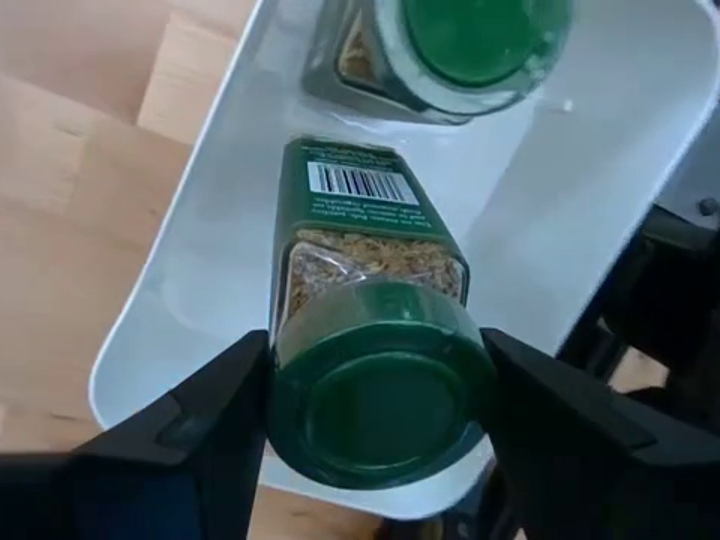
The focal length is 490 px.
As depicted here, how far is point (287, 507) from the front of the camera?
27.1 centimetres

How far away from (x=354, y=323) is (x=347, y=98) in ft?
0.445

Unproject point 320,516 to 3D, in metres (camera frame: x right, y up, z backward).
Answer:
(-0.023, -0.143, -0.280)

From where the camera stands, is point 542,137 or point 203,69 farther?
point 542,137

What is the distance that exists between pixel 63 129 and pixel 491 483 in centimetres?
26.7

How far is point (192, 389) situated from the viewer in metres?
0.073

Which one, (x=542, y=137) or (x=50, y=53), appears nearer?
(x=50, y=53)

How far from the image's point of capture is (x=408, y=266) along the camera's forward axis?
10.6 cm

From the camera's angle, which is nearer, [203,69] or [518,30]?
[518,30]

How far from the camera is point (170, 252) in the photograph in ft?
0.685

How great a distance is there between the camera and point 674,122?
0.163m

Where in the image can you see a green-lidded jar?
(368, 285)

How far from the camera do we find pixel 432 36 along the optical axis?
0.101 metres

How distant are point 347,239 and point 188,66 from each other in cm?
12.9

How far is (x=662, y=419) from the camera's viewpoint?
66 mm

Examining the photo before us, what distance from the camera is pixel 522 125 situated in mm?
227

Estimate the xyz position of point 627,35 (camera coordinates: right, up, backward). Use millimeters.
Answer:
(95, 83, -175)

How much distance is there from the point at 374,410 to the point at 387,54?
7.2 centimetres
